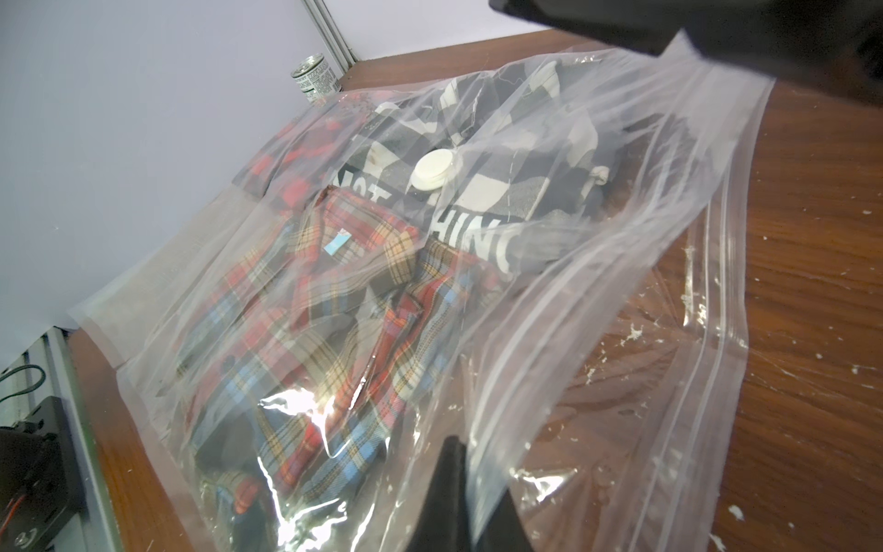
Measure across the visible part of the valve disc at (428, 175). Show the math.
Actual size ≈ 5.2 cm
Edges: (413, 188), (456, 152)
Size in the image = √((456 - 413)² + (188 - 152)²) = 56 px
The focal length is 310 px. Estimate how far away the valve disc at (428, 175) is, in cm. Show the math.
Depth = focal length · actual size / size in the image = 310 · 5.2 / 56 = 28.8 cm
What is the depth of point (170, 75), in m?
0.540
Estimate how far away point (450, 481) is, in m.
0.076
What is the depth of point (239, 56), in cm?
61.2
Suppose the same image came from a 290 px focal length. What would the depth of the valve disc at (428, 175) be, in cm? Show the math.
Depth = focal length · actual size / size in the image = 290 · 5.2 / 56 = 26.9 cm
